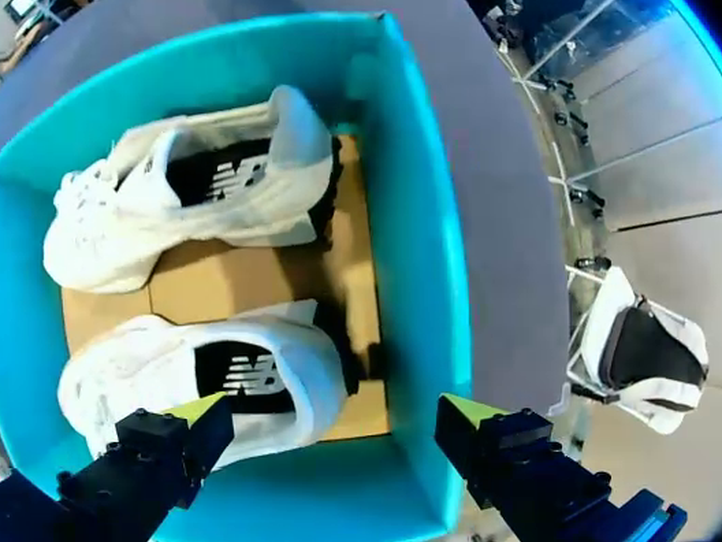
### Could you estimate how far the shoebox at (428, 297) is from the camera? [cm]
Approximately 13.7 cm.

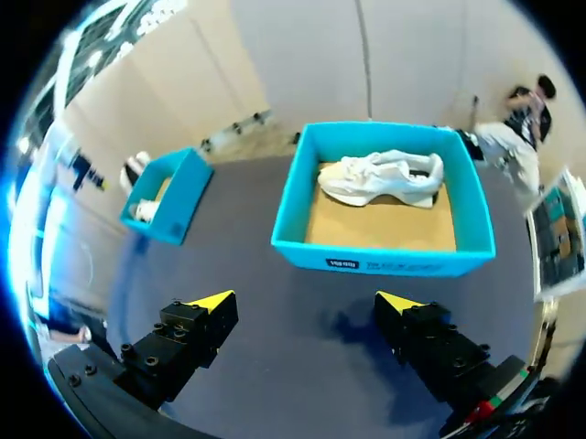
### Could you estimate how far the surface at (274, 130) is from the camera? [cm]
Approximately 198.6 cm.

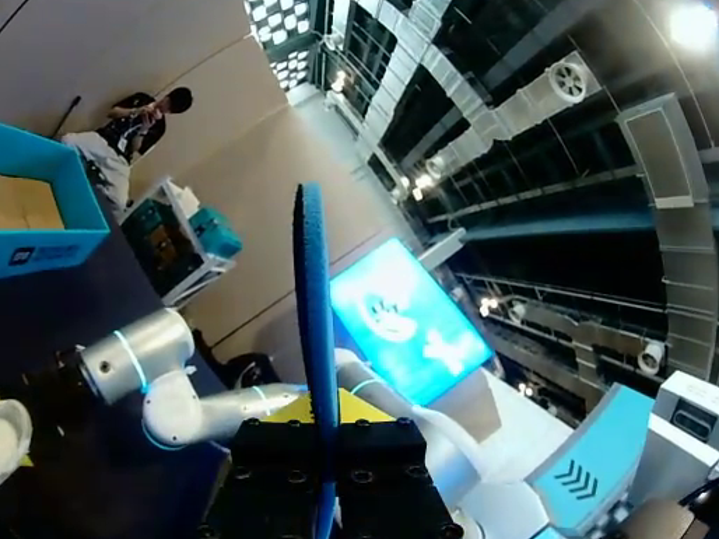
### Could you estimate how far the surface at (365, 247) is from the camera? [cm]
Approximately 226.1 cm.

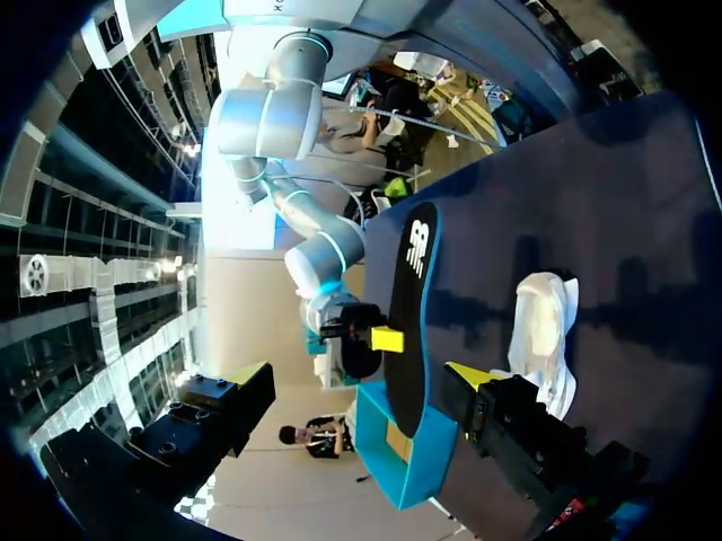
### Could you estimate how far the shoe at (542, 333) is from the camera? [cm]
Approximately 25.7 cm.

